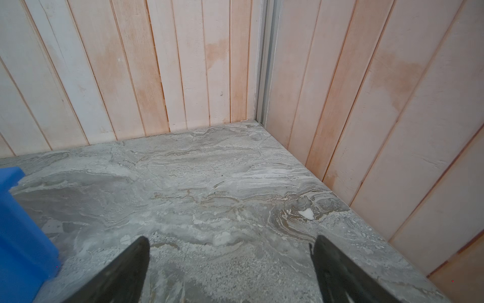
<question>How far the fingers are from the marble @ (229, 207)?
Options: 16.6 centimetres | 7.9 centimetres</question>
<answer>16.6 centimetres</answer>
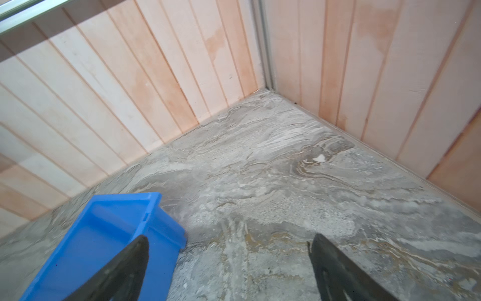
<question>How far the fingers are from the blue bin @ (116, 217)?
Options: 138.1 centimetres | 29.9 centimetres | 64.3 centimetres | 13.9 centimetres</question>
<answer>29.9 centimetres</answer>
